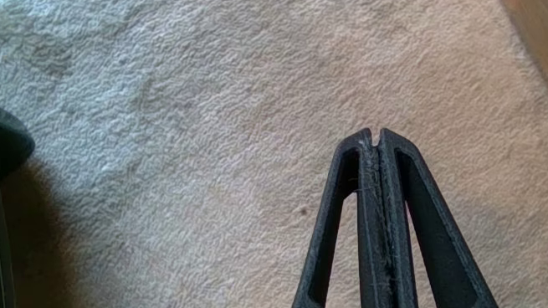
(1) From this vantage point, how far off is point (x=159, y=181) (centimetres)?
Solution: 66.7 centimetres
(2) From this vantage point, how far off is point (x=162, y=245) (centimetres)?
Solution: 65.9 centimetres
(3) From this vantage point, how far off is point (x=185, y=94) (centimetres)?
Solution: 67.5 centimetres
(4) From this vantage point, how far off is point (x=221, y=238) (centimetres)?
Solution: 65.5 centimetres
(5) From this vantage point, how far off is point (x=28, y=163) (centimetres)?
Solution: 68.1 centimetres
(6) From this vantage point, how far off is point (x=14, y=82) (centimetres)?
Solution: 69.2 centimetres
